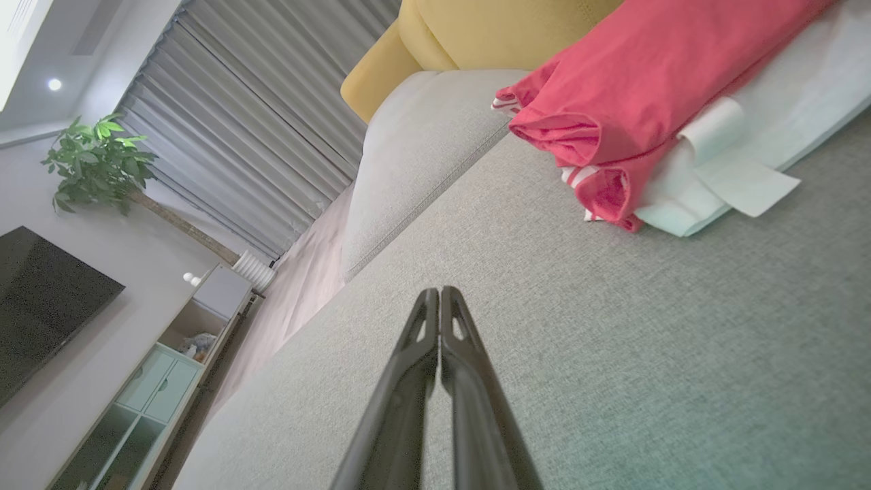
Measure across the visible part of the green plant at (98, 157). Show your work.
Real size ≈ 65.3 cm
Endpoints: (96, 202), (101, 119)
Size in the image = sqrt((101 - 96)^2 + (202 - 119)^2) = 83 px
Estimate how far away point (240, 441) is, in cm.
36.7
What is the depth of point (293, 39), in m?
2.94
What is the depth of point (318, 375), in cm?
32.1
